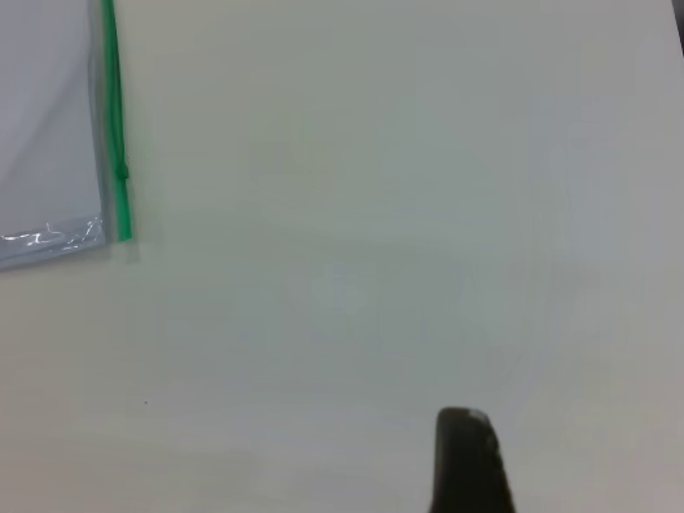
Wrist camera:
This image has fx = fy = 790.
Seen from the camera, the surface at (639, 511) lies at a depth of 46.4 cm.
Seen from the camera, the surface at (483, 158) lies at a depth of 58.5 cm.
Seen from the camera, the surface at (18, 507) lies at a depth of 43.9 cm.
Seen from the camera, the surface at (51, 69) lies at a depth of 59.6 cm.
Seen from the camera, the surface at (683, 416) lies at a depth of 49.6 cm.
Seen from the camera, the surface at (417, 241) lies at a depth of 54.5 cm.
